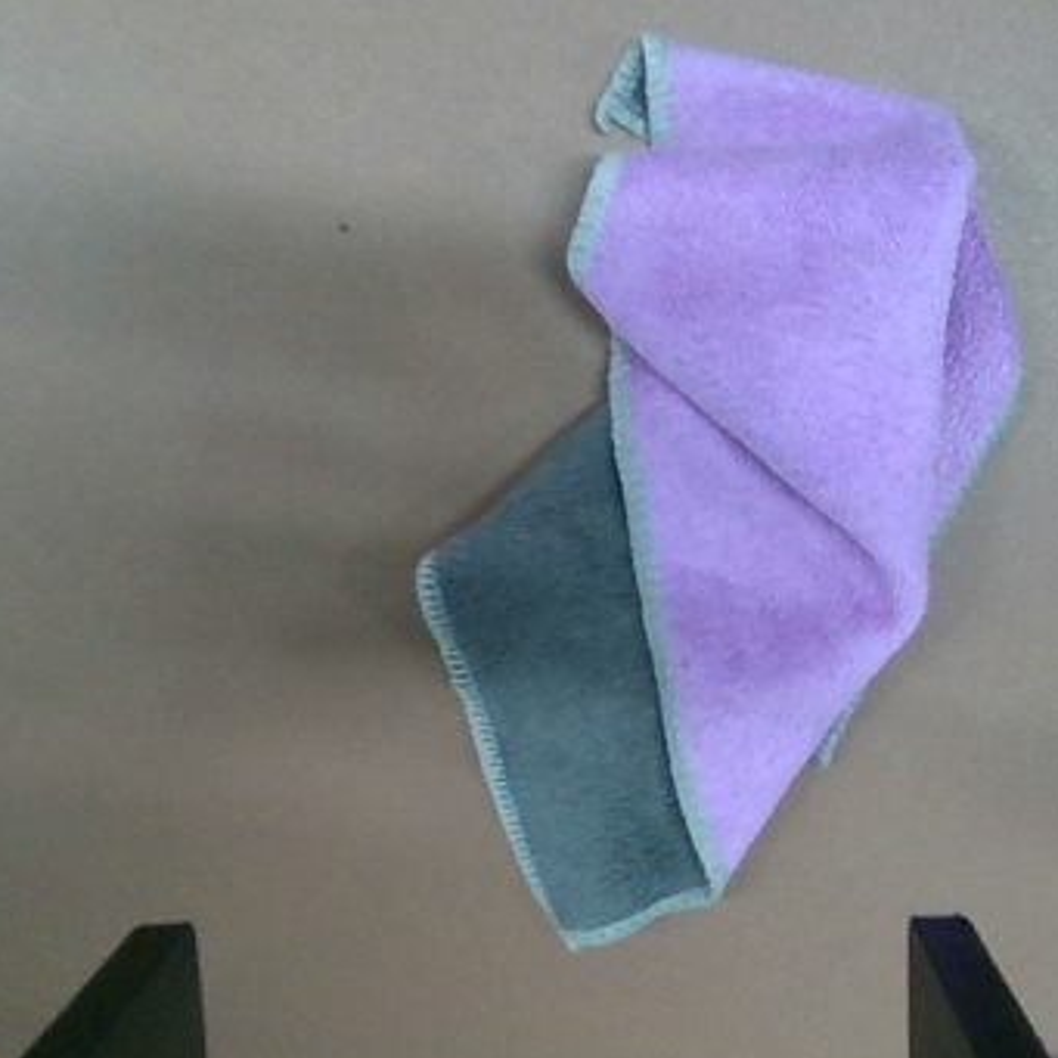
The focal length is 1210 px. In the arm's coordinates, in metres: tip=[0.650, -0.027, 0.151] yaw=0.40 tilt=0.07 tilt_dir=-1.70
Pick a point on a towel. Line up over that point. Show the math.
Towel: at (668, 622)
Going straight down, the gripper lands at: (611, 621)
Error right in the image ≈ 0.015 m
Error up in the image ≈ 0.001 m
Image right, in the arm's axes = (cos(yaw), sin(yaw)) = (cos(0.40), sin(0.40)) = (0.921, 0.389)
Image up, in the arm's axes = (-sin(yaw), cos(yaw)) = (-0.389, 0.921)
Move = error right × image right + error up × image up = 0.015 × (0.921, 0.389) + 0.001 × (-0.389, 0.921) = (0.013, 0.007) m
New position = tip + move = (0.650, -0.027) + (0.013, 0.007) = (0.663, -0.020) m
Distance to move = √(0.013² + 0.007²) = 0.015 m
Lined up already (within 0.02 m)? 0.015 < 0.02, so yes
